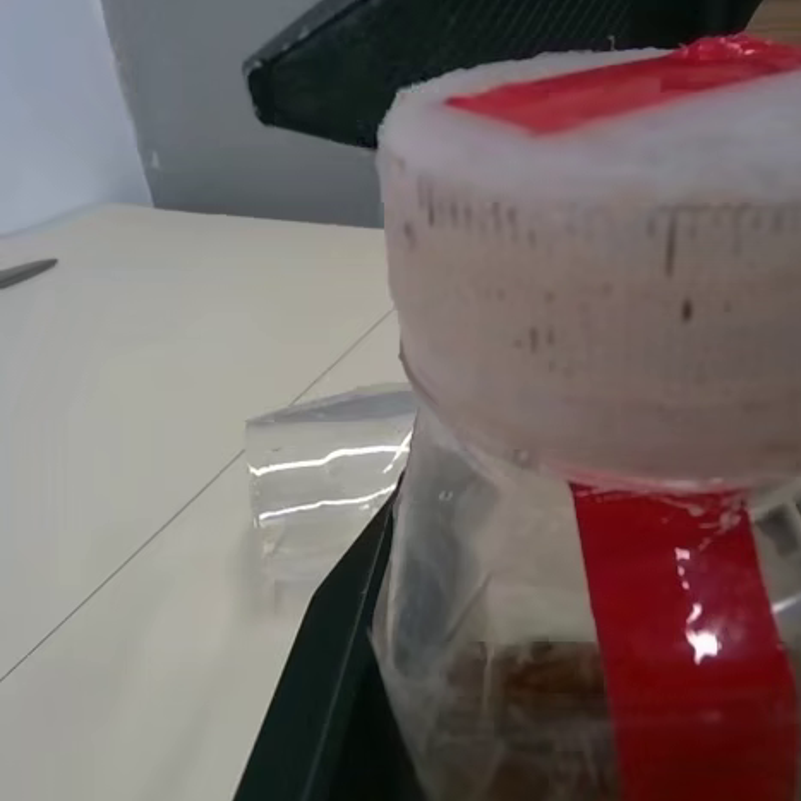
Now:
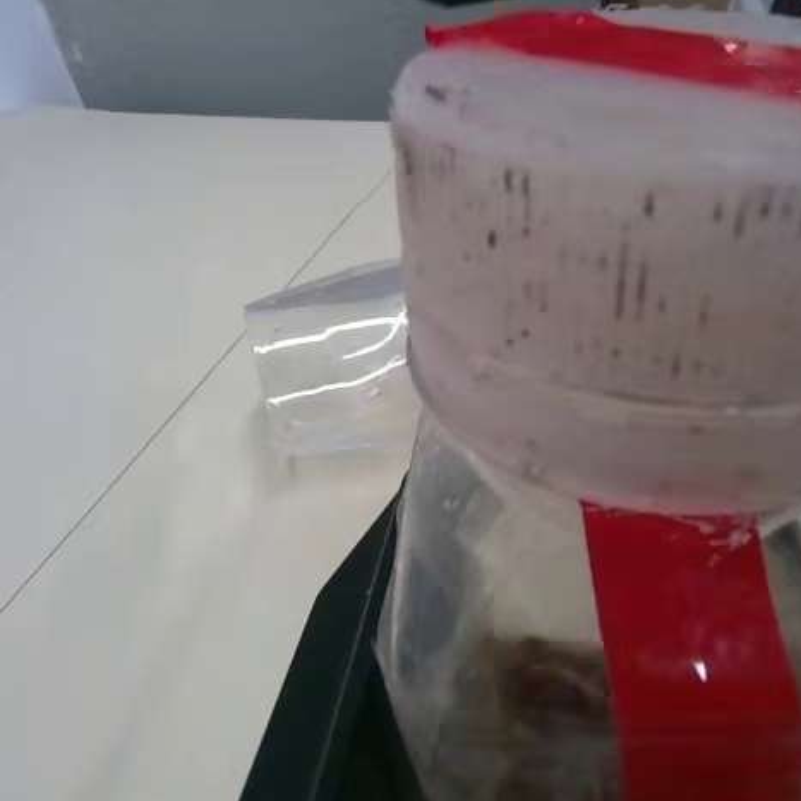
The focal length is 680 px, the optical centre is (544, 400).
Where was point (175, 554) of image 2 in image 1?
[142, 681]
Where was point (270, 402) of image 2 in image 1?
[261, 519]
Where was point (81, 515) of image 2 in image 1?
[57, 627]
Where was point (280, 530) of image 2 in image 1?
[254, 662]
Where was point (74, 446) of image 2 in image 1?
[67, 550]
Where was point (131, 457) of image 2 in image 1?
[120, 566]
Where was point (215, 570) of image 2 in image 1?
[179, 702]
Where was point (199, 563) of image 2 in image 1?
[165, 693]
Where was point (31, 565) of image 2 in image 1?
out of view
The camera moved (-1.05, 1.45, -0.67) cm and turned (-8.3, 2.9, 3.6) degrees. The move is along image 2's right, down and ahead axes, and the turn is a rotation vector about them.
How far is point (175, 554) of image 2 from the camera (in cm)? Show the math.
In image 1: (142, 681)
Lens distortion: small
Without the rotation = (142, 681) rotated by (8.3, -2.9, -3.6) degrees = (131, 603)
Disparity in y = 603 - 554 = 49 px
Pixels from centre = 603 - 400 = 203 px
Depth = (focal length · move down - pixels from centre · move ahead) / disparity = (680 · 1.45 - 203 · (-0.67)) / 49 = (986 - (-136.01)) / 49 = 1122.01 / 49 = 22.9 cm
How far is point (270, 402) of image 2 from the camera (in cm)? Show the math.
In image 1: (261, 519)
Lens distortion: small
Without the rotation = (261, 519) rotated by (8.3, -2.9, -3.6) degrees = (230, 439)
Disparity in x = 230 - 270 = -40 px
Pixels from centre = 230 - 544 = -314 px
Depth = (focal length · move right - pixels from centre · move ahead) / disparity = (680 · (-1.05) - (-314) · (-0.67)) / (-40) = (-714 - 210.38) / (-40) = -924.38 / (-40) = 23.1 cm
